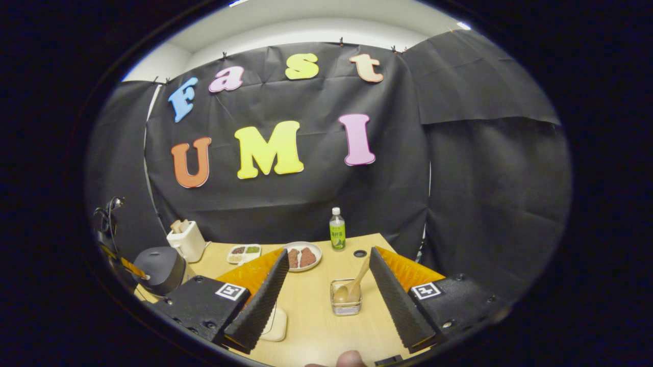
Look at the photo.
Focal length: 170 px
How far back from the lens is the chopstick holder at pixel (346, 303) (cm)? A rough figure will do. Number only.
29
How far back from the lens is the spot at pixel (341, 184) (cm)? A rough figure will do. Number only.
84
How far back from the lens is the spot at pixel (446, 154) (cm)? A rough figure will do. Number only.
72
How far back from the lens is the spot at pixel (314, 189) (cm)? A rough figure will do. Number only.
83
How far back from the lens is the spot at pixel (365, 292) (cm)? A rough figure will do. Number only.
39
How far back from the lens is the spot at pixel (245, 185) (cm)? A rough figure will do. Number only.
79
